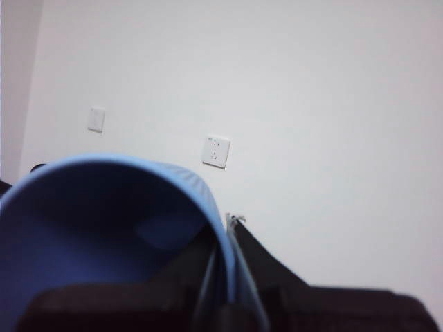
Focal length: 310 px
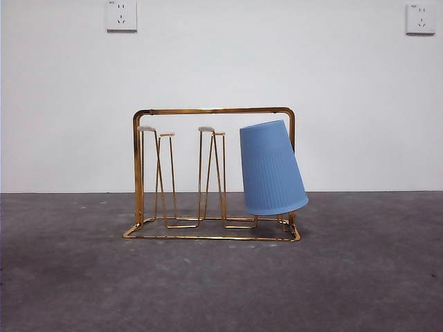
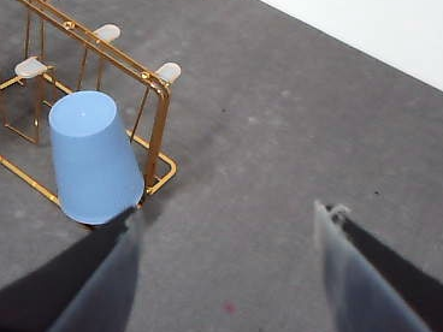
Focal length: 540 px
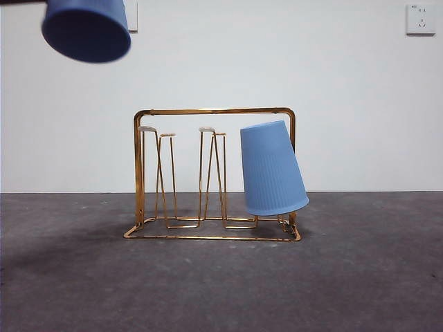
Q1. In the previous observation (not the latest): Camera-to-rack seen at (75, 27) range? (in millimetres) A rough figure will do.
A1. 501 millimeters

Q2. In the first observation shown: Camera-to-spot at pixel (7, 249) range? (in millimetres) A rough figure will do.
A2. 108 millimeters

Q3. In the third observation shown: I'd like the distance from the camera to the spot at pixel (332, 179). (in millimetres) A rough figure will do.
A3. 678 millimeters

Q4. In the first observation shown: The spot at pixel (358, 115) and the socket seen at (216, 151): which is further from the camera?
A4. The socket seen at (216, 151)

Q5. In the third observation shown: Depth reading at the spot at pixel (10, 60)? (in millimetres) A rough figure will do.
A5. 665 millimeters

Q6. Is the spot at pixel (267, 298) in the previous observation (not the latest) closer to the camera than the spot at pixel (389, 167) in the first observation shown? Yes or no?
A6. Yes

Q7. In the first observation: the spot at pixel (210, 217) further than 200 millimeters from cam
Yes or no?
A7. No

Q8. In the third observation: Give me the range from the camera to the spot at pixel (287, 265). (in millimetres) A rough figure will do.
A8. 586 millimeters

